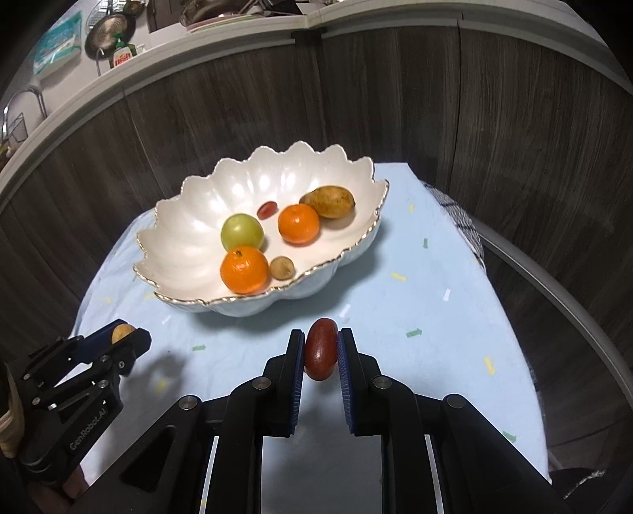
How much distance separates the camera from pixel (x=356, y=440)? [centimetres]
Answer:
13.9
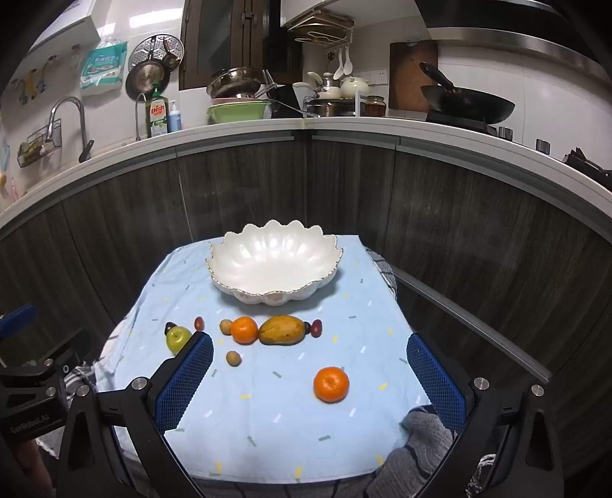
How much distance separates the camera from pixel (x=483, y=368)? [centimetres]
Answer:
44.2
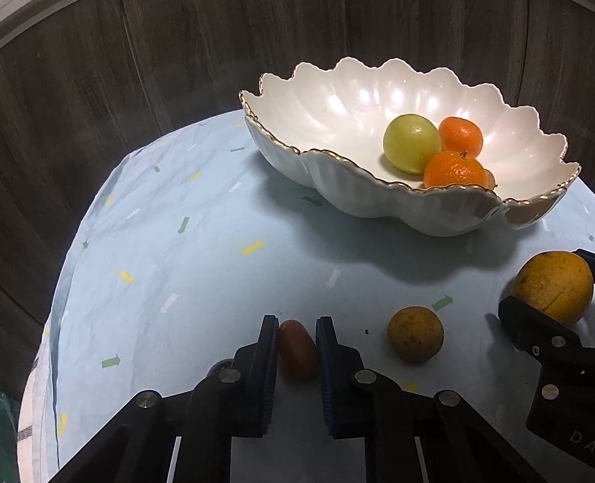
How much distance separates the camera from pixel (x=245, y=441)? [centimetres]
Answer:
9.7
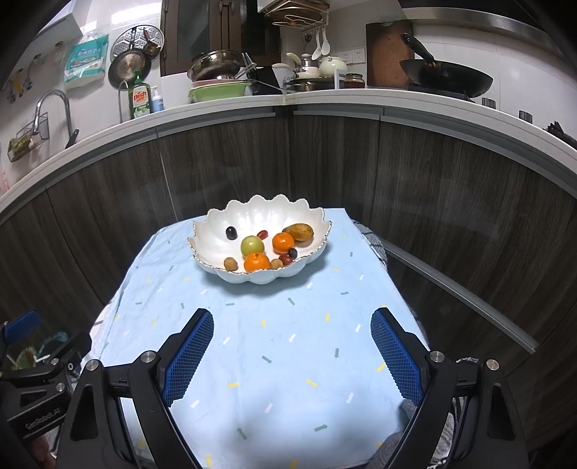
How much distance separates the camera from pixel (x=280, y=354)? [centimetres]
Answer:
28.0
